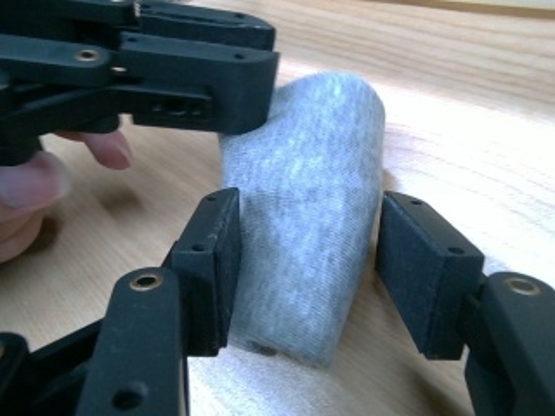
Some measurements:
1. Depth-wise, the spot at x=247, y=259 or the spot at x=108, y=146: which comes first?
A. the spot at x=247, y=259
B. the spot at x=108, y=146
A.
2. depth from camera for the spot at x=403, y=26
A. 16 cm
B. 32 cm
A.
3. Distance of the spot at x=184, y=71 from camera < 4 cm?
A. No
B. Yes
A.
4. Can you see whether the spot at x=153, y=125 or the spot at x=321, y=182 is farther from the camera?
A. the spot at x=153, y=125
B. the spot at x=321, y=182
A.
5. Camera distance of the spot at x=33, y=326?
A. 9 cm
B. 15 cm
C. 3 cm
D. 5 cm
B.
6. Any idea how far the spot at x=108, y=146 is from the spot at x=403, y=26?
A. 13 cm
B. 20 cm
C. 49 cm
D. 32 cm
A.
